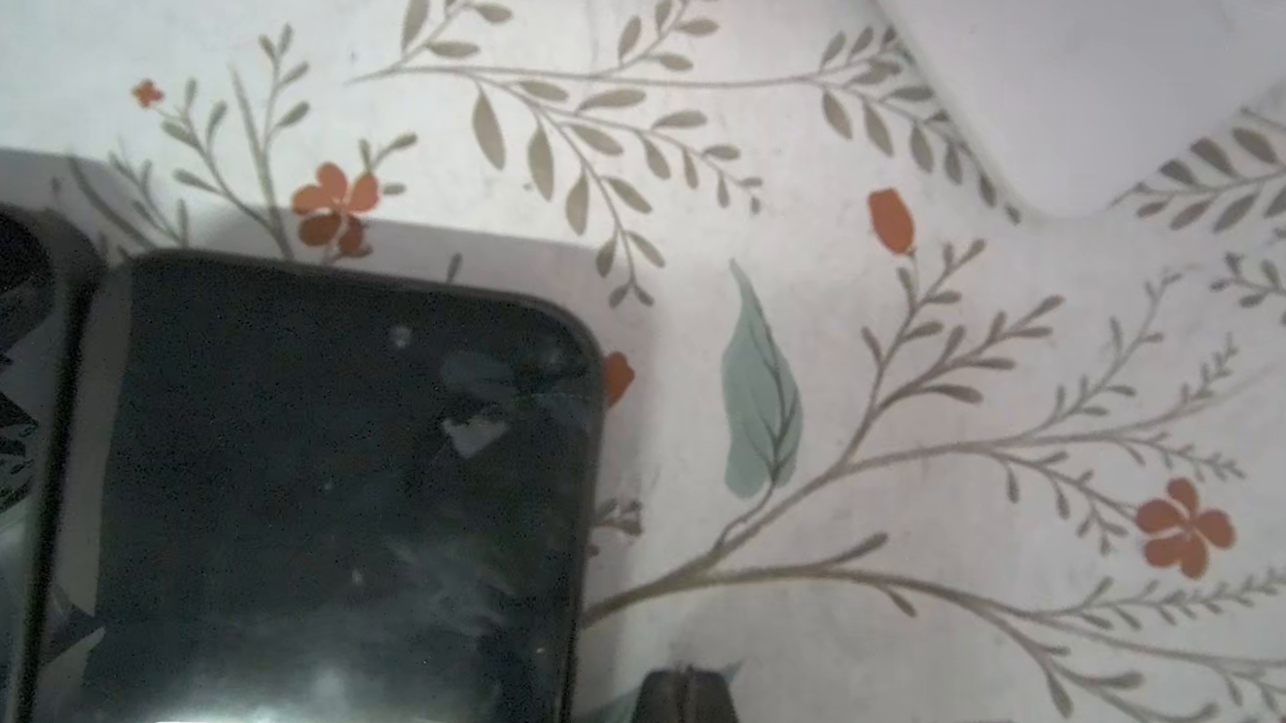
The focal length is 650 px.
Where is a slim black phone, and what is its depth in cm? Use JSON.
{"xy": [294, 701], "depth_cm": 8.7}
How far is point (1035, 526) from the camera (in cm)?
10.1
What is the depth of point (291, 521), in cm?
8.7
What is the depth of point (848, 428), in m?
0.101
